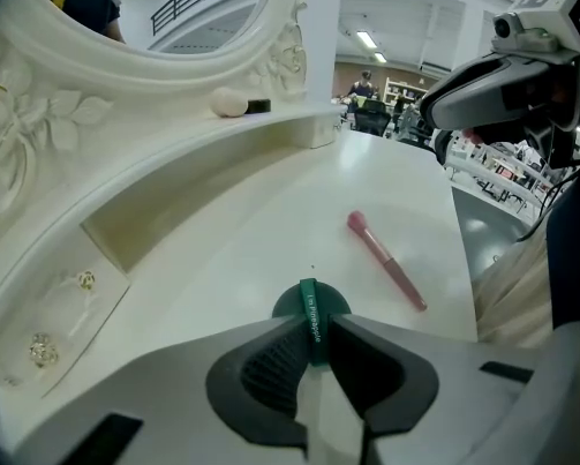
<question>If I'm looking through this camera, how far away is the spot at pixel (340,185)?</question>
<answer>251 millimetres.</answer>
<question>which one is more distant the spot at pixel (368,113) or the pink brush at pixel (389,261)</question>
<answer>The spot at pixel (368,113).</answer>
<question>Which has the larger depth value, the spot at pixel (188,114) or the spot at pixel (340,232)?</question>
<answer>The spot at pixel (188,114).</answer>
